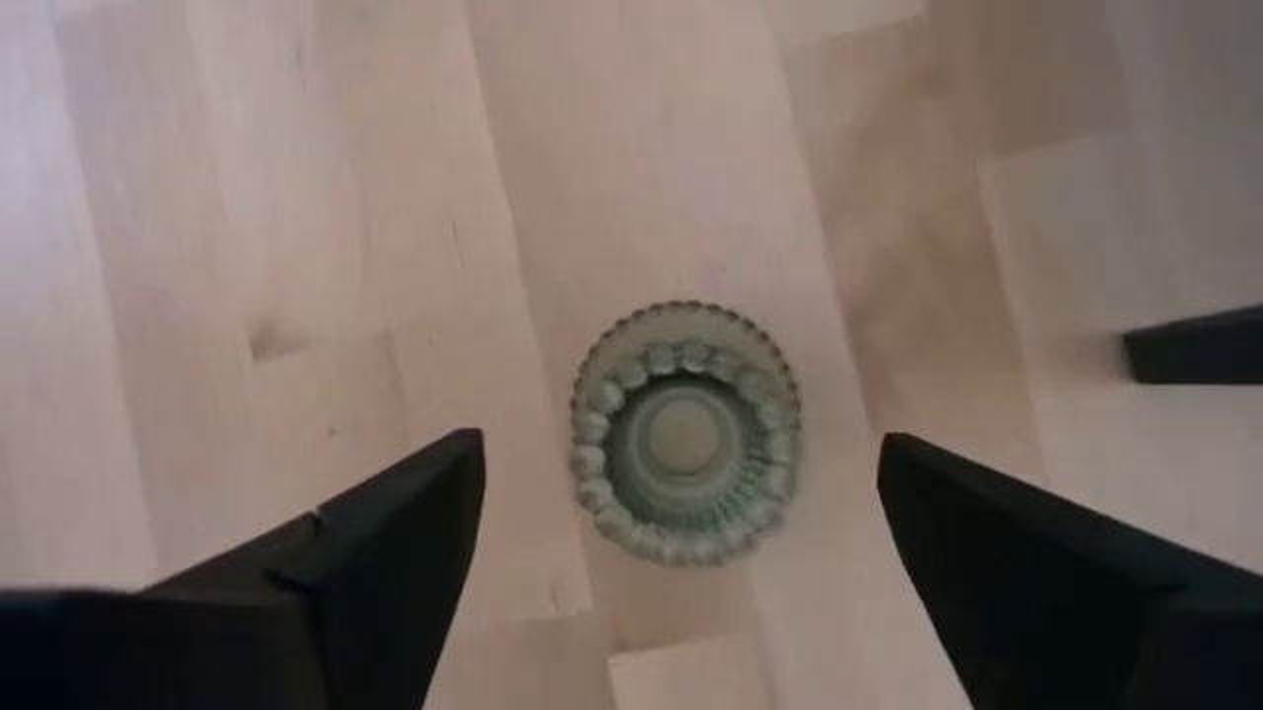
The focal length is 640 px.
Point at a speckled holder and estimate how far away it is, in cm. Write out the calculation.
Location: (685, 411)
Endpoints: (685, 302), (685, 565)
Apparent size = 565 - 302 = 263 px
Actual size: about 7.9 cm
Distance = focal length * actual size / apparent size = 640 * 7.9 / 263 = 19.2 cm
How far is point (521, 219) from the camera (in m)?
0.202
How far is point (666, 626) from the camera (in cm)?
19.6
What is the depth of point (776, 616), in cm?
19.4
